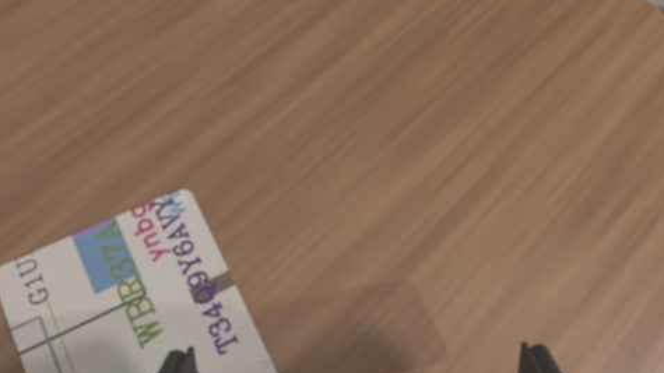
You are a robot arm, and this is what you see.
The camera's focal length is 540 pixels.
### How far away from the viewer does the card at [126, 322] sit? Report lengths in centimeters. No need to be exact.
14 cm

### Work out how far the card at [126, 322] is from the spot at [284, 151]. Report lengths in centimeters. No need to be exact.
6 cm

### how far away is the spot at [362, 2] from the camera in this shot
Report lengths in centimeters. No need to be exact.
18 cm

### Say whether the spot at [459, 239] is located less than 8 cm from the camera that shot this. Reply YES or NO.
NO

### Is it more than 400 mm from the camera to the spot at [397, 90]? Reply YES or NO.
NO

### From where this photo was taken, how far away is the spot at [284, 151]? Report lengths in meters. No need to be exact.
0.16 m

